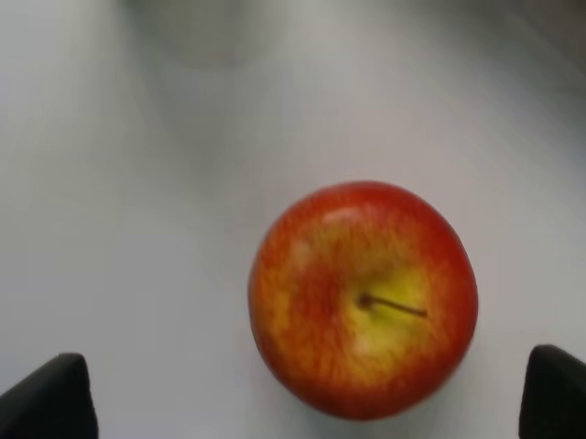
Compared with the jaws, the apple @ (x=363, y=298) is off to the right.
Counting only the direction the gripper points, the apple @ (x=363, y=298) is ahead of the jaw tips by 2.1 inches.
